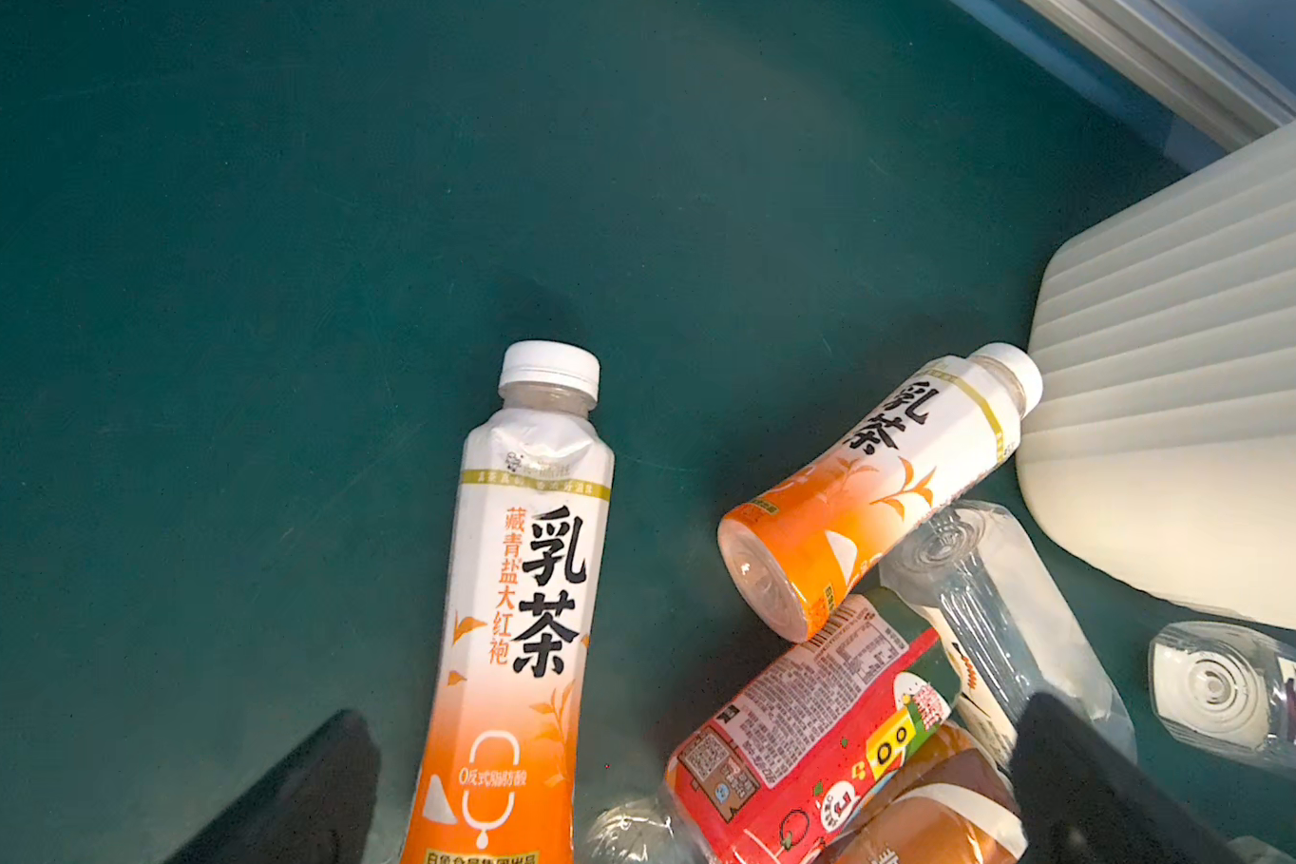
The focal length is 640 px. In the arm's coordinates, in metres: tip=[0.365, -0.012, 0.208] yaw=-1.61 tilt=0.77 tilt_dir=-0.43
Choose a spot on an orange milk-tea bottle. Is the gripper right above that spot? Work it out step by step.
Orange milk-tea bottle: pixel (519, 604)
Spot straight below the gripper: (539, 604)
Error right in the picture: about -0.007 m
Error up in the picture: about 0.001 m
Picture right, in the arm's axes = (cos(yaw), sin(yaw)) = (cos(-1.61), sin(-1.61)) = (-0.039, -0.999)
Picture up, in the arm's axes = (-sin(yaw), cos(yaw)) = (0.999, -0.039)
Move = error right * picture right + error up * picture up = -0.007 * (-0.039, -0.999) + 0.001 * (0.999, -0.039) = (0.001, 0.007) m
New position = tip + move = (0.365, -0.012) + (0.001, 0.007) = (0.366, -0.005) m
Length of the move = sqrt(0.001^2 + 0.007^2) = 0.007 m
Lined up (within 0.02 m)? 0.007 < 0.02, so yes
